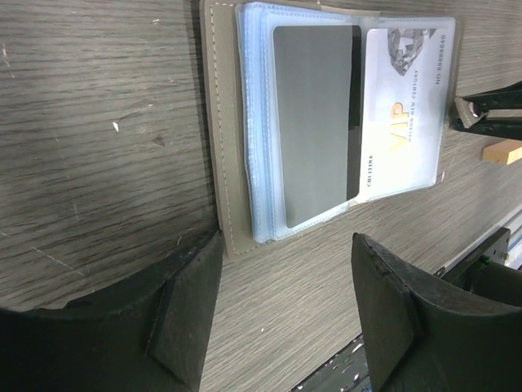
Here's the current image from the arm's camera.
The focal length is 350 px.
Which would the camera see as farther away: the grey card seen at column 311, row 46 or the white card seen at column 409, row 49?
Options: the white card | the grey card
the white card

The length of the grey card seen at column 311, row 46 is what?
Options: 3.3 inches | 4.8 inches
3.3 inches

